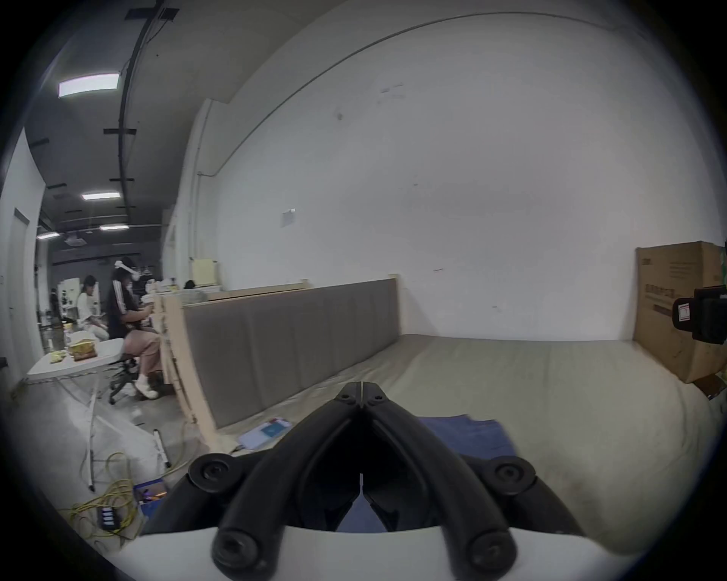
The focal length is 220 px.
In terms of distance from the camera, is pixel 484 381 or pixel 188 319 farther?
pixel 484 381

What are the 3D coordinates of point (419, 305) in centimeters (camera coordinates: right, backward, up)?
(34.2, -129.0, -8.6)

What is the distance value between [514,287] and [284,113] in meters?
2.908

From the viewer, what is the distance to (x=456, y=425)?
438mm

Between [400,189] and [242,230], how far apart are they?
7.277 ft

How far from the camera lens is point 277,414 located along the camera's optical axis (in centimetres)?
53.9

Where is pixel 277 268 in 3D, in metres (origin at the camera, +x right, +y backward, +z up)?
(-0.878, -2.075, 0.232)

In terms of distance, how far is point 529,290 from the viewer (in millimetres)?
918

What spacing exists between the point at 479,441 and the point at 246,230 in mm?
2940

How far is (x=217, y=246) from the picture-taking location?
3123 millimetres

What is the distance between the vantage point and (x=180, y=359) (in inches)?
17.65

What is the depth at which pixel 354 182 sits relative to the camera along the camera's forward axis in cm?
145.7

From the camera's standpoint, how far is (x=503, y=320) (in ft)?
3.325

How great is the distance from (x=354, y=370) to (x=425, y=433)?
0.833 metres

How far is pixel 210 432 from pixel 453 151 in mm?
1701

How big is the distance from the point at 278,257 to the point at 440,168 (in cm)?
166.5

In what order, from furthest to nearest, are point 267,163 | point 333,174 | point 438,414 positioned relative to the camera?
point 267,163, point 333,174, point 438,414

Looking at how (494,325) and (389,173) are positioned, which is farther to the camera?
(389,173)

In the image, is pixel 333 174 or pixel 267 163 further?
pixel 267 163

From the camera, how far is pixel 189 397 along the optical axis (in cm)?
46.9

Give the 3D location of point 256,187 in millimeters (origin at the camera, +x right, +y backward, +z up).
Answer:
(-1311, -2235, 1274)

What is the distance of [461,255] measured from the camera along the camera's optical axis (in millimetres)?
1117

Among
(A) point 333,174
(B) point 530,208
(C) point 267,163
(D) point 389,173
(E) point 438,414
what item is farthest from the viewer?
(C) point 267,163
